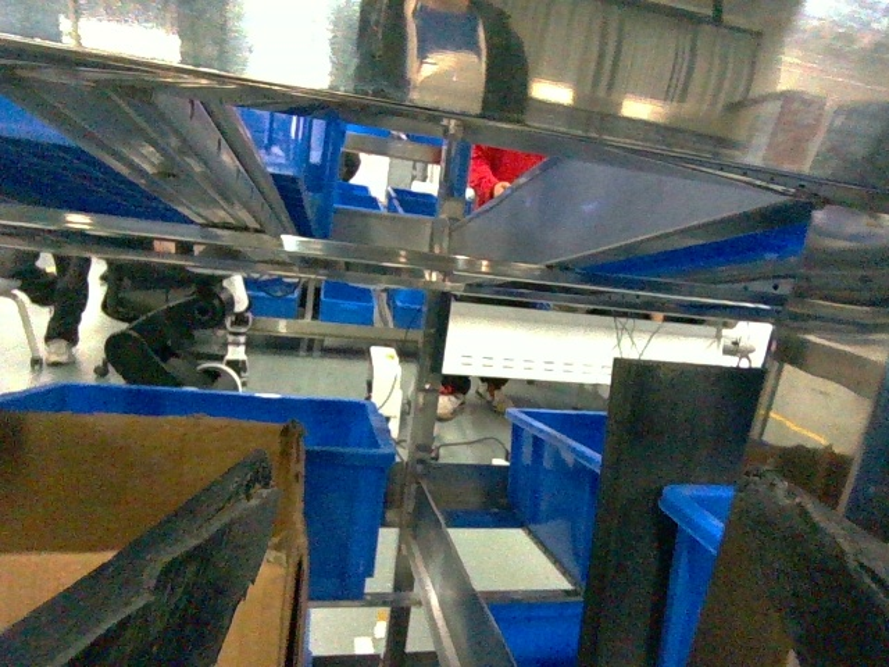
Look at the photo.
Question: I need to center on the dark post located at 628,507. Shift left or right?
Answer: right

Question: How far forward until the jaws are level with the dark post located at 628,507? Answer in inches. A rough figure will do.
Answer: 10

Question: Determine the vertical component, in the gripper camera image, of the dark post located at 628,507's offset from the gripper's pointing line. Answer in inches. A rough figure will do. Count down as positive.
Answer: +11

